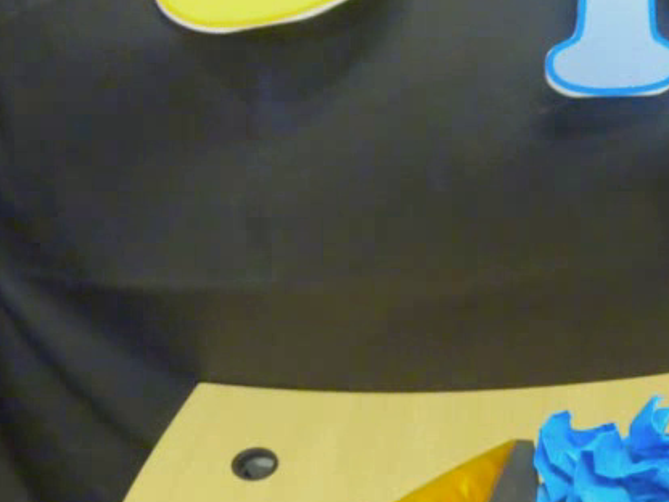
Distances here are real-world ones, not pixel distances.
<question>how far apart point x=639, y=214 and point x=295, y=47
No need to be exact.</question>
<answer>approximately 15 inches</answer>
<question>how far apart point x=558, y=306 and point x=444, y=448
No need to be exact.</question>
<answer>approximately 8 inches</answer>
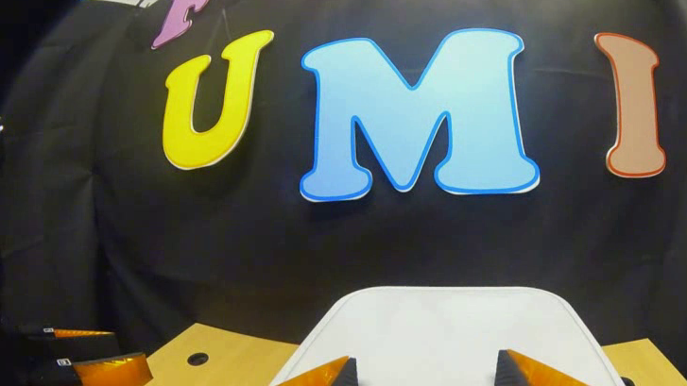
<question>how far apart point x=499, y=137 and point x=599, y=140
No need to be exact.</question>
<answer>approximately 6 inches</answer>
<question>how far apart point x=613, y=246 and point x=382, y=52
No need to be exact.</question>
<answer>approximately 19 inches</answer>
